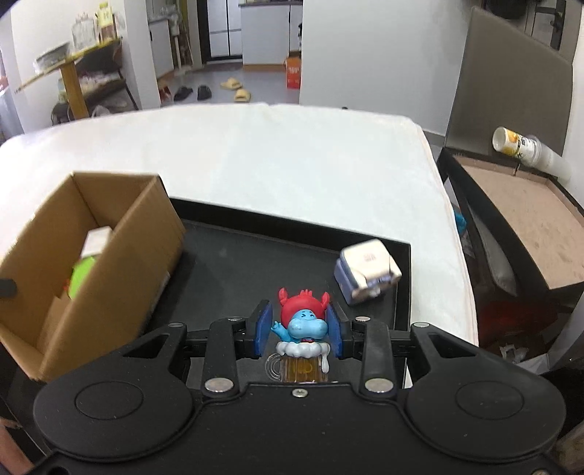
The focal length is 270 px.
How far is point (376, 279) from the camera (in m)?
0.223
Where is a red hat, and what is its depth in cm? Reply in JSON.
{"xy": [302, 304], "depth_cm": 13.8}
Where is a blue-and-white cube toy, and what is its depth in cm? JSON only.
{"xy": [367, 269], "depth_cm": 22.6}
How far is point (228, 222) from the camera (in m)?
0.302
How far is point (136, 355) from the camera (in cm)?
7.1
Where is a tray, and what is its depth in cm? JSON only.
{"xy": [237, 263], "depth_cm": 27.9}
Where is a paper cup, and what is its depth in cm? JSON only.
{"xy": [526, 150], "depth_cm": 46.1}
